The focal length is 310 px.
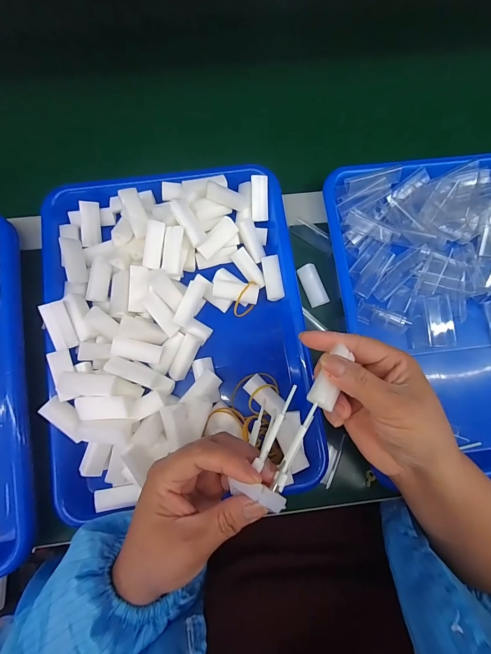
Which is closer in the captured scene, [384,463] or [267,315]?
[384,463]

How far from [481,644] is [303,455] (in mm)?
148

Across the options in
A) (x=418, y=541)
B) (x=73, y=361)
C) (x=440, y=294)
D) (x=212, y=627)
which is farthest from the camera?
(x=440, y=294)

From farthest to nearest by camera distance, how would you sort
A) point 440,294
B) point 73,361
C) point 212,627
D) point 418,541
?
point 440,294 → point 73,361 → point 418,541 → point 212,627

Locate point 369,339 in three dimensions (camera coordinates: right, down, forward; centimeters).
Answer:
(9.3, 0.9, 23.4)

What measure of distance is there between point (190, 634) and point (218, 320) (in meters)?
0.242

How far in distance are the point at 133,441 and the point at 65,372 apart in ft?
0.275

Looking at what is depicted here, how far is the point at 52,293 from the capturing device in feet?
1.012

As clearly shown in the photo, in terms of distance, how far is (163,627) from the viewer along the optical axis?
206 mm

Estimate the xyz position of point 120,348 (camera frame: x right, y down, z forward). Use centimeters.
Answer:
(-11.8, 2.0, 29.3)

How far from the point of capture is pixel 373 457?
9.18 inches

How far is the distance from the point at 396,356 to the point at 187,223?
215mm

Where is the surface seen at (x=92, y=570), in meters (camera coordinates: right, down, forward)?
(-0.097, 0.156, 0.198)

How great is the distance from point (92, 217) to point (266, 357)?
0.232 m

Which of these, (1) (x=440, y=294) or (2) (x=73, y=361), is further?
(1) (x=440, y=294)

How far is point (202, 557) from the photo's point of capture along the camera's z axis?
18.2 centimetres

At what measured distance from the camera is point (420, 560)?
0.224m

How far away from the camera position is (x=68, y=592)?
18.9cm

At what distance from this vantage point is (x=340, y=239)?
326 millimetres

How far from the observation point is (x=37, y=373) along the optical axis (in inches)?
11.58

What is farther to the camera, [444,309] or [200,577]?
[444,309]

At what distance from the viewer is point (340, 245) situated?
32.4 centimetres

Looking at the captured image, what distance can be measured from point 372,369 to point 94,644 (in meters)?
0.243
